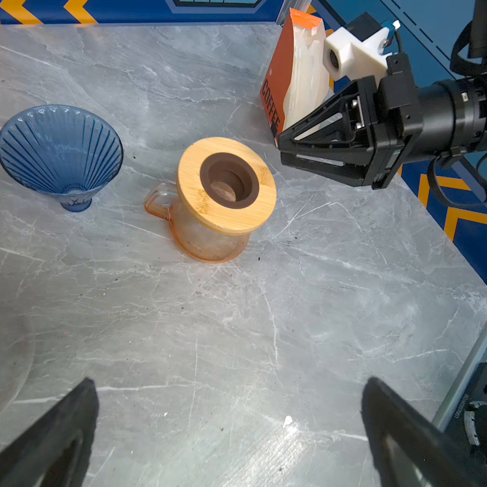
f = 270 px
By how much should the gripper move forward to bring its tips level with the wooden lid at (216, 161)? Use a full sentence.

The wooden lid at (216, 161) lies ahead of the gripper tips, along the gripper axis, by 209 millimeters.

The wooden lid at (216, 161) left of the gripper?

yes

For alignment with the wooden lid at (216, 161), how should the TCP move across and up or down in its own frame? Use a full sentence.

The sideways and vertical offset from the gripper's axis to the wooden lid at (216, 161) is 13 millimeters to the left and 31 millimeters up.

